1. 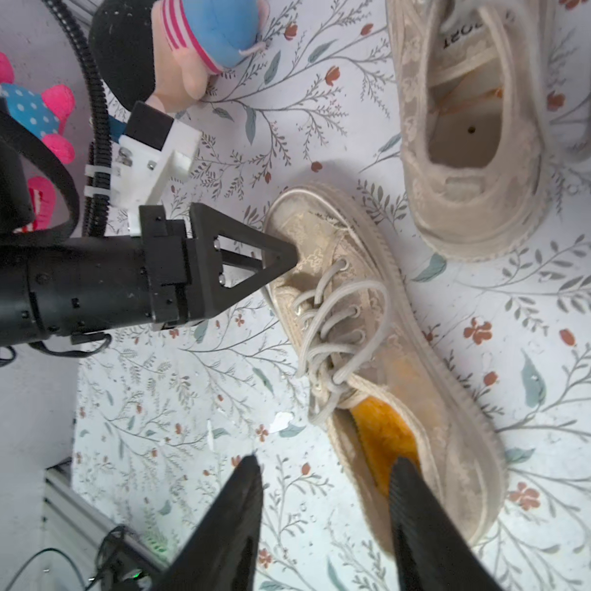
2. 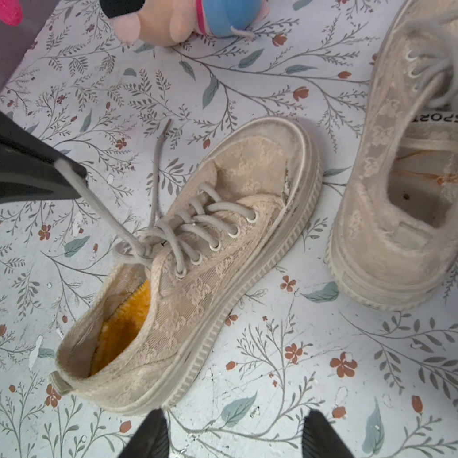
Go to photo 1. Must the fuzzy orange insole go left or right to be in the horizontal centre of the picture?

left

